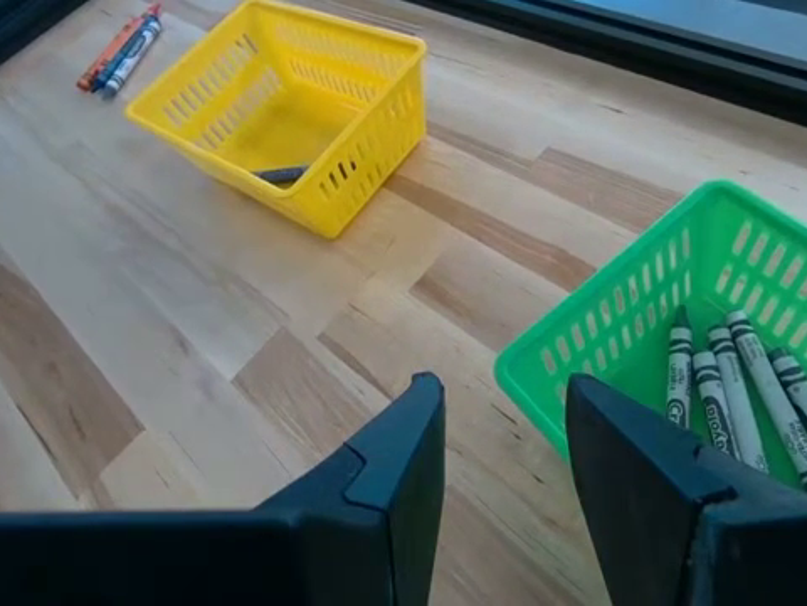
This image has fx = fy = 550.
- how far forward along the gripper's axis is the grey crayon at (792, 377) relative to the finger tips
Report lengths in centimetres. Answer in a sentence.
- In the pointing direction, the distance still to close between the jaws and the grey crayon at (792, 377) is 8.6 centimetres.
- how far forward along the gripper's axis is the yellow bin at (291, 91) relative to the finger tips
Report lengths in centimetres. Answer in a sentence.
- In the pointing direction, the distance still to close between the jaws and the yellow bin at (291, 91) is 30.6 centimetres.
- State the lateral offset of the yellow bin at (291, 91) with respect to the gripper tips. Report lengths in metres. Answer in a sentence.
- The TCP must translate sideways to align with the yellow bin at (291, 91), by 0.129 metres left.
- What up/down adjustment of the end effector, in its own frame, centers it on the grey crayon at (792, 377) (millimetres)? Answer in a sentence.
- The up/down offset of the grey crayon at (792, 377) from the tool axis, in the end effector's frame, is 43 millimetres down.
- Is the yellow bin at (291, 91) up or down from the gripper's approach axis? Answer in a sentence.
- To aim directly at the yellow bin at (291, 91), the end effector must shift, in its own frame, up.
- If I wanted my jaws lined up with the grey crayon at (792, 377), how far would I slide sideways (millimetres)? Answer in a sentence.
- The lateral shift required before the jaws line up with the grey crayon at (792, 377) is 114 millimetres right.
